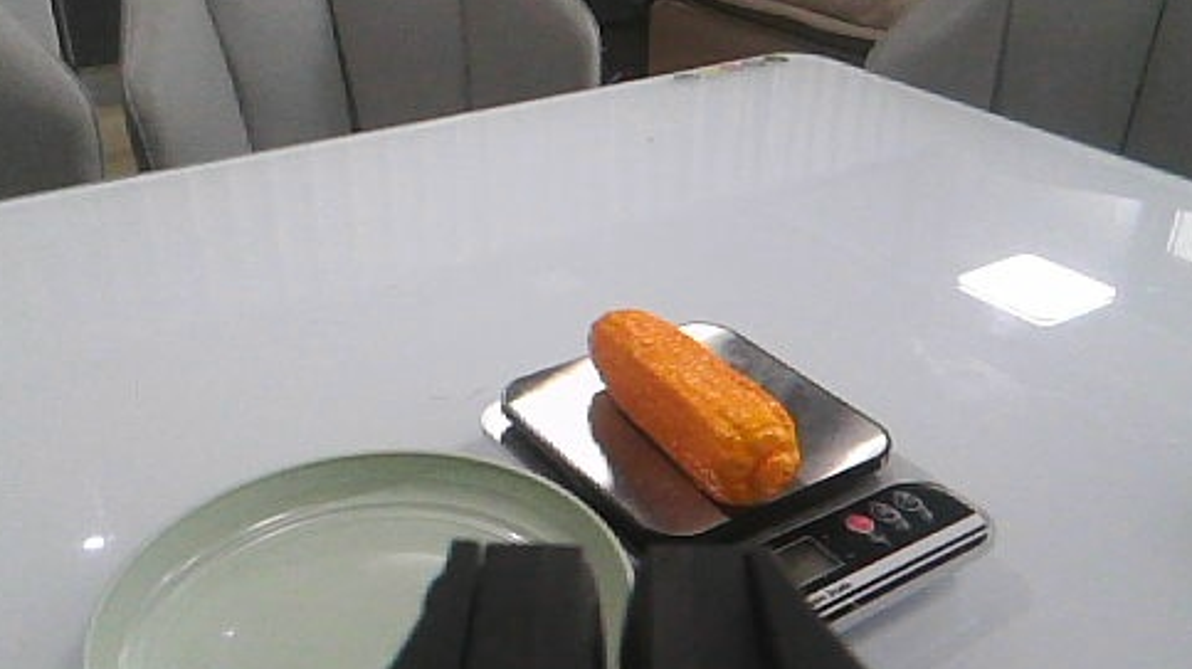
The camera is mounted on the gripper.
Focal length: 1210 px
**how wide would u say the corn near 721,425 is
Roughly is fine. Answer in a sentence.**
The corn near 721,425 has a width of 0.04 m.

